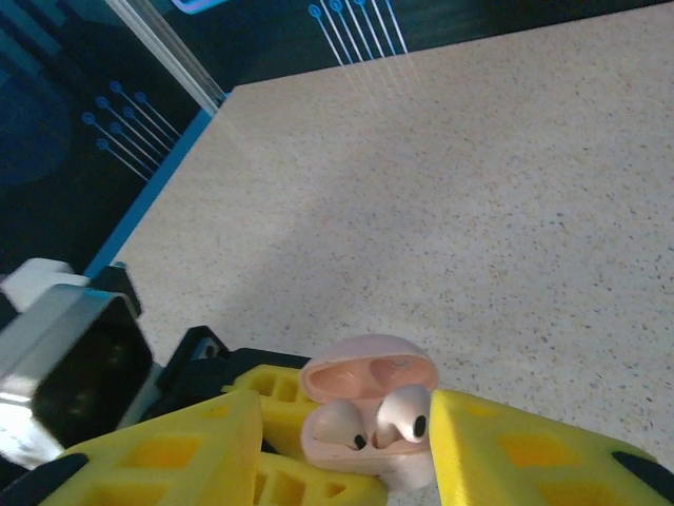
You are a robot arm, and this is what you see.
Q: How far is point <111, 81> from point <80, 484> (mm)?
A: 796
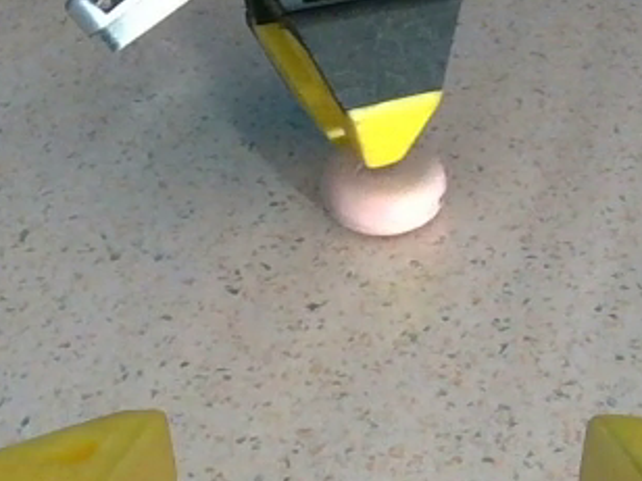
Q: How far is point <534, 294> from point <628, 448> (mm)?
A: 218
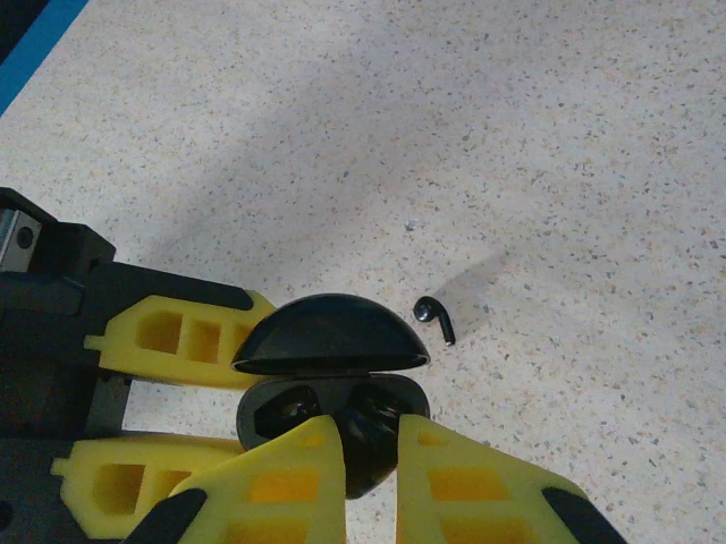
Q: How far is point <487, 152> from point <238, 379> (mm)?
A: 235
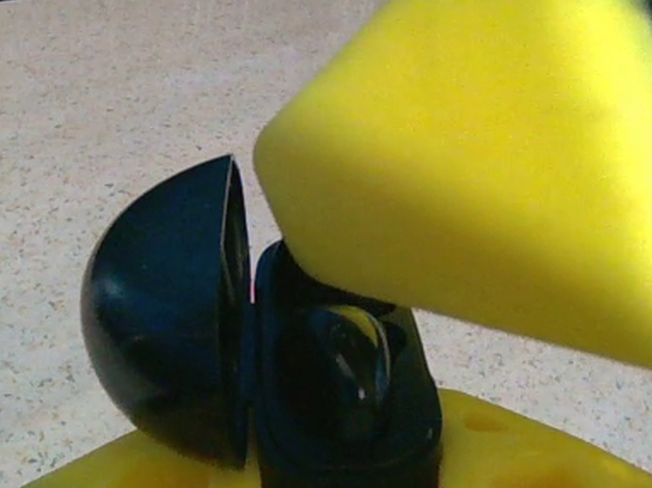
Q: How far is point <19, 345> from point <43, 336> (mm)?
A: 11
